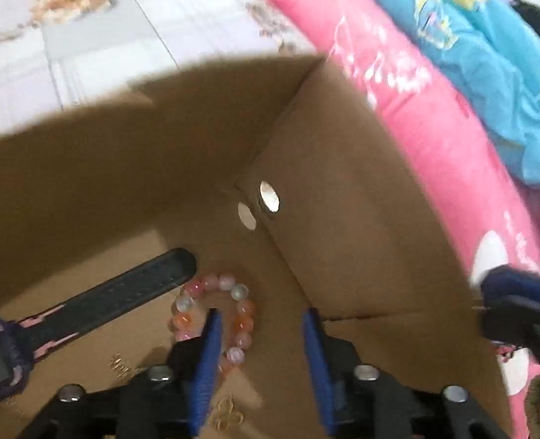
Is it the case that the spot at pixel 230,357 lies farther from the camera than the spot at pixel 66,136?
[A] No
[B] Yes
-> [B]
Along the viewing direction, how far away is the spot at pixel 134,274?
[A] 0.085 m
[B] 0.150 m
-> [B]
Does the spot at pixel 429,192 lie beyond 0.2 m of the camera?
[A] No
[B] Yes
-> [B]
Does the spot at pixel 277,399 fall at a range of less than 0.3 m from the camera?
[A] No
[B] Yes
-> [B]
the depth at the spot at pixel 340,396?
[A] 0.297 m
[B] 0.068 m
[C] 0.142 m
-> [B]
